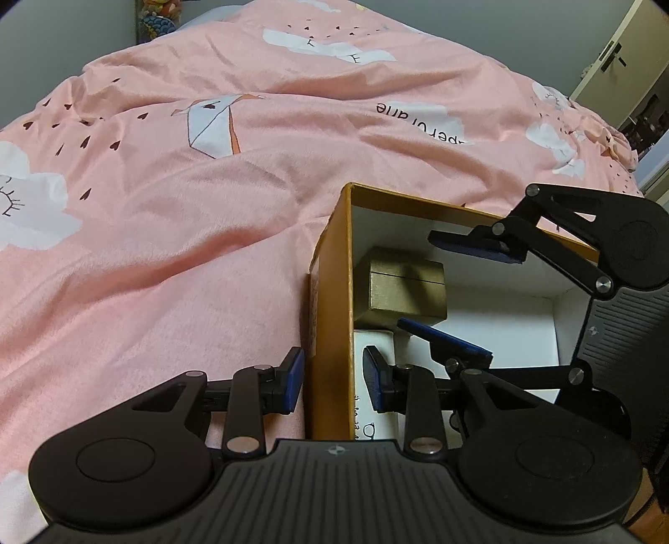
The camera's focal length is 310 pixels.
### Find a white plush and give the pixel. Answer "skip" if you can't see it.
skip

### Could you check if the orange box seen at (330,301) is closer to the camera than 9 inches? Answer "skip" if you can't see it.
Yes

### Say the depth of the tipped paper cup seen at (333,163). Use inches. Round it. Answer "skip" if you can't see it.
skip

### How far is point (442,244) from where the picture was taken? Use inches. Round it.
7 inches

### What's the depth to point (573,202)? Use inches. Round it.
4 inches

